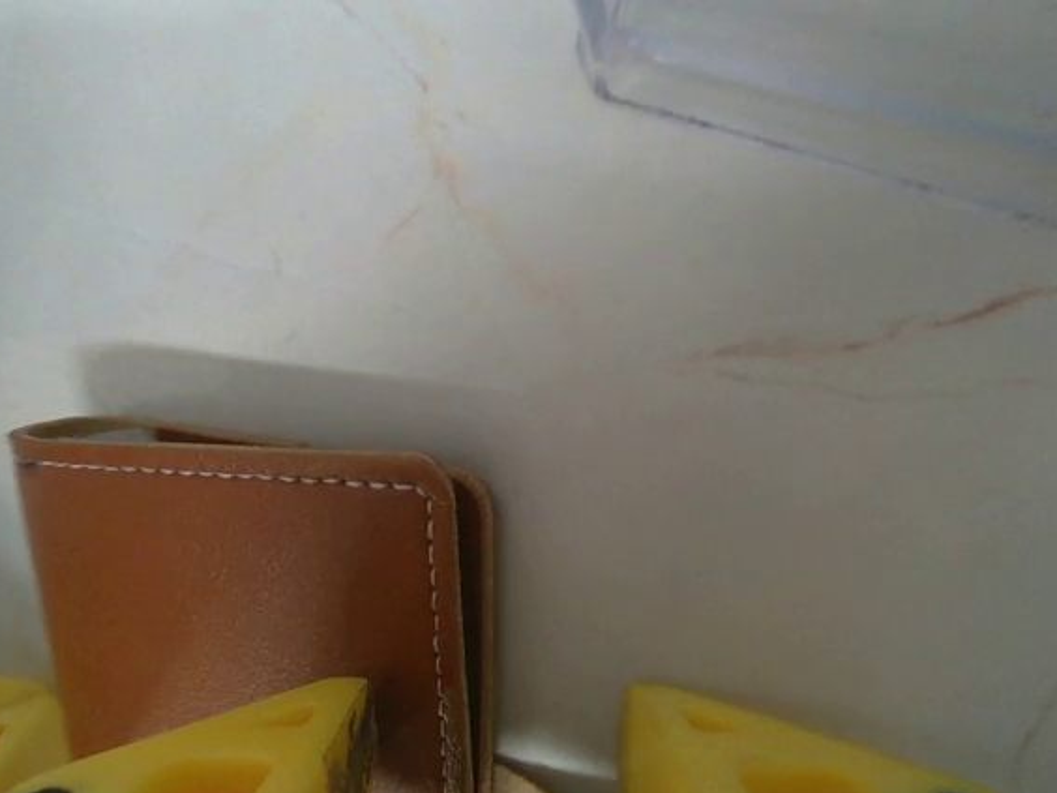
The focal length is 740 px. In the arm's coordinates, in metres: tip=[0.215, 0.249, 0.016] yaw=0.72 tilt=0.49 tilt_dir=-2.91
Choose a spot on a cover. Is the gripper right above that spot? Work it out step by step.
Cover: at (250, 600)
Where the gripper would land: (499, 713)
Gap right in the image ~ -0.031 m
Gap up in the image ~ 0.013 m
Image right, in the arm's axes = (cos(yaw), sin(yaw)) = (cos(0.72), sin(0.72)) = (0.752, 0.659)
Image up, in the arm's axes = (-sin(yaw), cos(yaw)) = (-0.659, 0.752)
Move = gap right * image right + gap up * image up = -0.031 * (0.752, 0.659) + 0.013 * (-0.659, 0.752) = (-0.032, -0.011) m
Target = tip + move = (0.215, 0.249) + (-0.032, -0.011) = (0.183, 0.238) m
Distance to move = sqrt((-0.032)**2 + (-0.011)**2) = 0.034 m
Lined up (within 0.02 m)? 0.034 >= 0.02, so no
